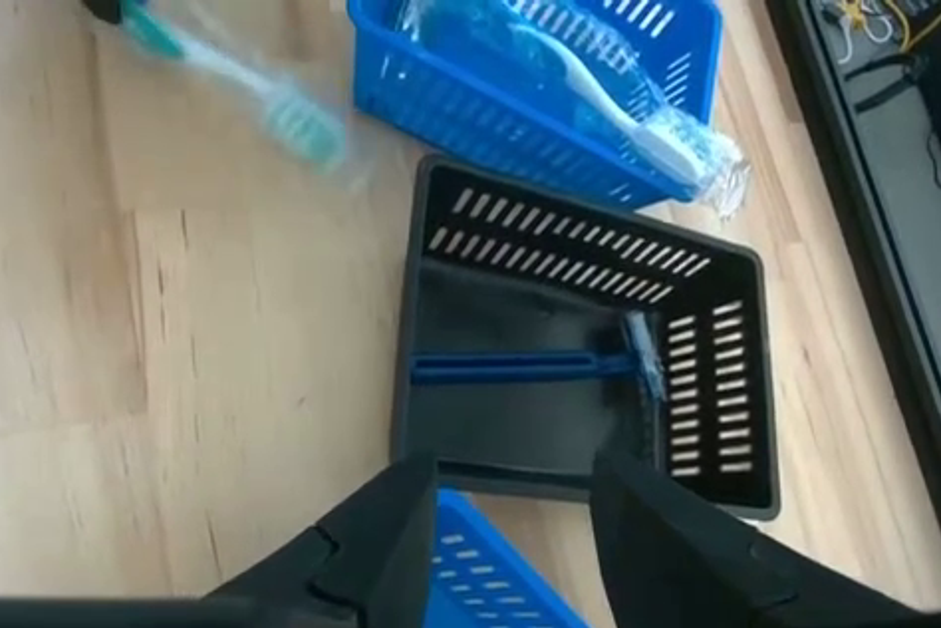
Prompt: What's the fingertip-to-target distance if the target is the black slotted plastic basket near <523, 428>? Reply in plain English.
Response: Straight-line range from the fingertips to the black slotted plastic basket near <523, 428>: 159 mm.

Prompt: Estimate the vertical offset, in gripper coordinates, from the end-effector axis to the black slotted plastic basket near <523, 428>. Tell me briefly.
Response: Go 64 mm down.

